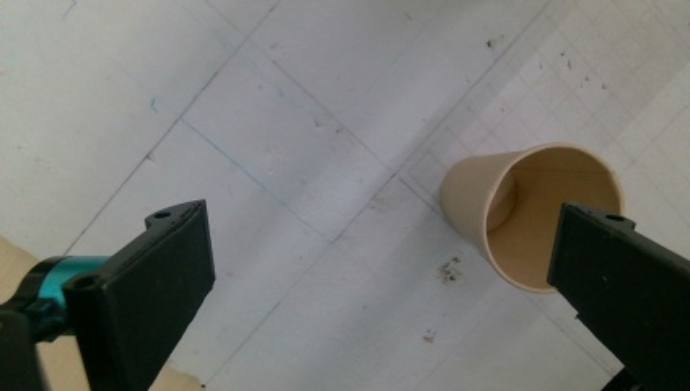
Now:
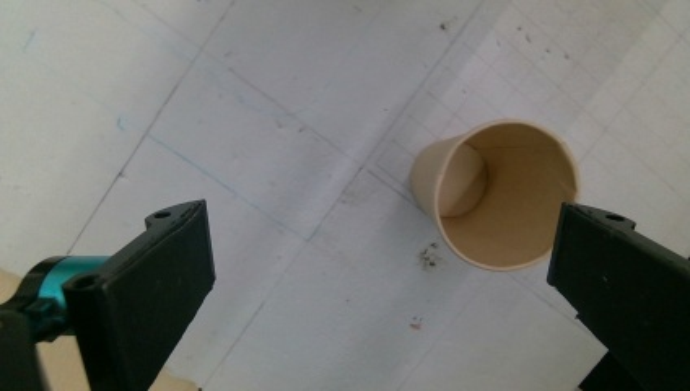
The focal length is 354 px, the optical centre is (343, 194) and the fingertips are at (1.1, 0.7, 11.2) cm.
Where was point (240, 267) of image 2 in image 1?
[259, 264]
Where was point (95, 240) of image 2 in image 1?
[113, 222]
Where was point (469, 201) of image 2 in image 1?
[496, 219]
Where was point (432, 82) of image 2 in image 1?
[472, 97]
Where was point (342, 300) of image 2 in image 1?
[359, 307]
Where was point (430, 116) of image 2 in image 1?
[467, 131]
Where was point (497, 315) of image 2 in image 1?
[509, 335]
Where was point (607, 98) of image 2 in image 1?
[638, 131]
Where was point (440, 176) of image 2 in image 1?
[491, 191]
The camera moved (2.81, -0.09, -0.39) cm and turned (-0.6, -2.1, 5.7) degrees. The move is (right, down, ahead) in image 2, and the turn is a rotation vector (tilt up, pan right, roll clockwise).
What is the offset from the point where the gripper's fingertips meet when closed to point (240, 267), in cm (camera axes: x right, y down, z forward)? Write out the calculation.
Same point in image 1: (259, 264)
Lens distortion: small
With the camera's turn undone = (259, 264) rotated by (0.6, 2.1, -5.7) degrees = (280, 267)
Shift in x = 280 - 240 = 40 px
Pixels from centre = 280 - 343 = -63 px
Depth = (focal length * move right - pixels from centre * move ahead) / shift = (354 * 2.81 - (-63) * (-0.39)) / 40 = (994.74 - 24.57) / 40 = 970.17 / 40 = 24.3 cm
Right of the camera = (x - centre x) * depth / focal length = (240 - 343) * 24.3 / 354 = -7.1 cm
Down from the camera = (y - centre y) * depth / focal length = (267 - 194) * 24.3 / 354 = 5.0 cm
From the fingertips = (right, down, depth) - fingertips = (-7.1, 5.0, 24.3) - (1.1, 0.7, 11.2) = (-8.2, 4.3, 13.1) cm
Between the fingers? no
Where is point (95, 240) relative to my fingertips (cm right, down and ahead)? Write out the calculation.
Same point in image 1: (113, 222)
Lens distortion: small
With the camera's turn undone = (113, 222) rotated by (0.6, 2.1, -5.7) degrees = (135, 239)
Shift in x = 135 - 95 = 40 px
Pixels from centre = 135 - 343 = -208 px
Depth = (focal length * move right - pixels from centre * move ahead) / shift = (354 * 2.81 - (-208) * (-0.39)) / 40 = (994.74 - 81.12) / 40 = 913.62 / 40 = 22.8 cm
Right of the camera: about -16.2 cm
Down from the camera: about 3.0 cm
From the fingertips = (right, down, depth) - fingertips = (-16.2, 3.0, 22.8) - (1.1, 0.7, 11.2) = (-17.3, 2.3, 11.6) cm
Between the fingers? no
